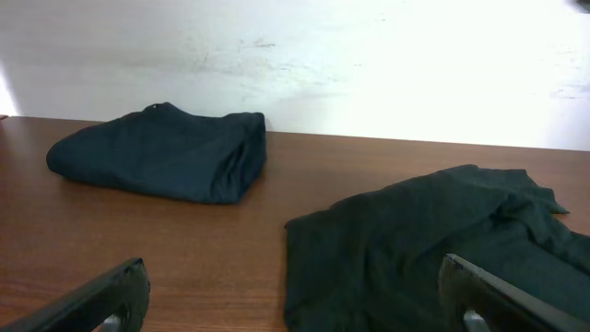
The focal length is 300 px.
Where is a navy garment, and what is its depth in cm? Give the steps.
Location: (164, 152)
Edges: (64, 138), (264, 161)
Size in pixels = sqrt((264 - 64)^2 + (161 - 138)^2) = 201 px
True size: about 28.3 cm
Distance from the camera = focal length * true size / size in pixels = 300 * 28.3 / 201 = 42.2 cm
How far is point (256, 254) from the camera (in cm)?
32.7
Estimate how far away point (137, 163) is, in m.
0.405
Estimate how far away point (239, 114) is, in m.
0.569
